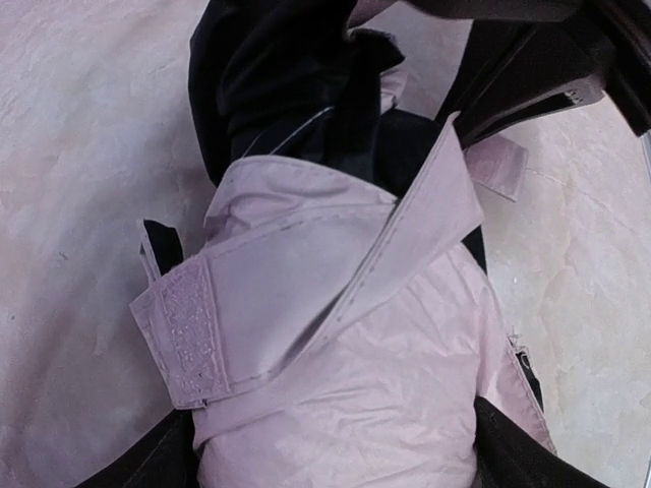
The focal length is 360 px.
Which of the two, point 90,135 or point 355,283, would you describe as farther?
point 90,135

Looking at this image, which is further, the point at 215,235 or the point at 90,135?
the point at 90,135

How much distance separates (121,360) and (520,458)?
0.411 feet

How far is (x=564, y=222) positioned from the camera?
15.0 cm

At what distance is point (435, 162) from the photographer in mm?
82

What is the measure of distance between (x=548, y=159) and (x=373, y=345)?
15.9cm

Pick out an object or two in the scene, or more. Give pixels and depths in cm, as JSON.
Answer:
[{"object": "umbrella", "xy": [356, 377], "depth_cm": 6.5}]

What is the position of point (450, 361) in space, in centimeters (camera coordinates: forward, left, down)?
(7.5, -2.8, 2.6)

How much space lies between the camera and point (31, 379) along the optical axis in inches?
3.96

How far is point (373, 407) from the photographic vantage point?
0.213 feet

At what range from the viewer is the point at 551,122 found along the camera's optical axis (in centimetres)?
17.5

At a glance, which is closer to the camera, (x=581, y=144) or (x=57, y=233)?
(x=57, y=233)

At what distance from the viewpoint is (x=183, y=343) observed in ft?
0.23

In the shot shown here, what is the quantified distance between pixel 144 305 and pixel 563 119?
0.761 feet

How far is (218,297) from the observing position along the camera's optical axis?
0.07 m

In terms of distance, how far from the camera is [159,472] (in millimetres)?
65

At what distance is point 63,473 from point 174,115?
16.0 cm

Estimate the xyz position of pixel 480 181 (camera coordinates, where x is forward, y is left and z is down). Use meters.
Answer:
(0.144, -0.066, -0.027)
